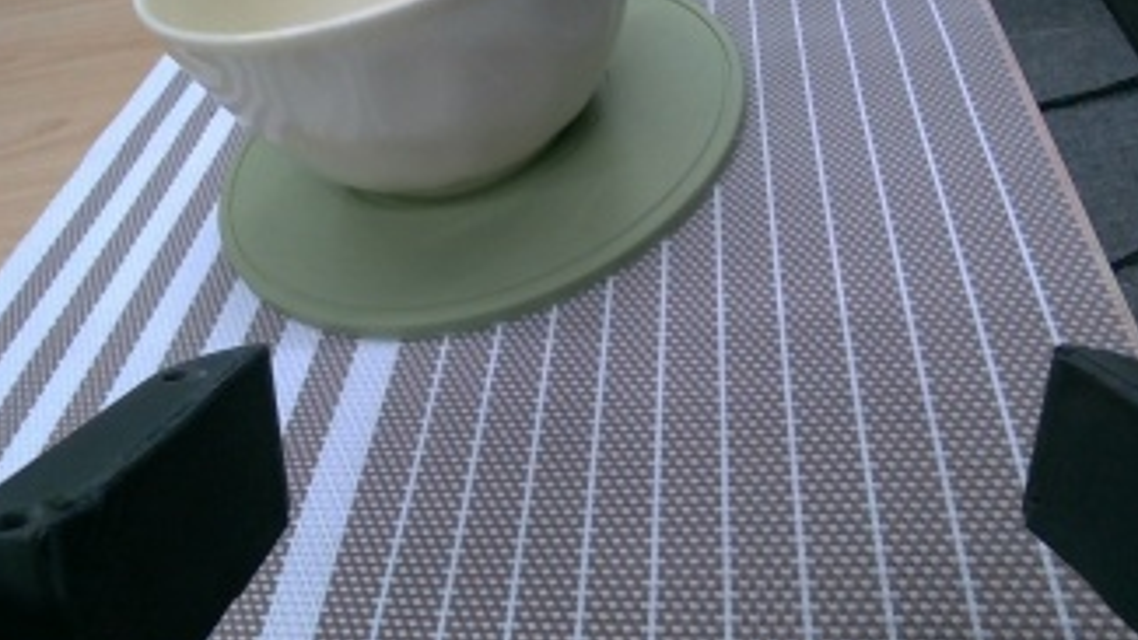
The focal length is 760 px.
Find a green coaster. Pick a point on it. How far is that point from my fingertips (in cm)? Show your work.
Where the fingertips would meet: at (650, 365), depth ≈ 11.2 cm
Green coaster: at (551, 236), depth ≈ 18.9 cm
Ahead = object depth - fingertip depth = 18.9 - 11.2 = 7.7 cm
Right of the fingertips ≈ -1.8 cm
Down from the fingertips ≈ -2.8 cm
Straight-line distance = √(ahead² + right² + down²) = √(7.7² + (-1.8)² + (-2.8)²) = 8.4 cm
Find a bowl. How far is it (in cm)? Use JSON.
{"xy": [383, 33], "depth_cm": 14.2}
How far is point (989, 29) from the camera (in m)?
0.210
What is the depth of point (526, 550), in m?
0.143
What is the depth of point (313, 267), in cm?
20.1
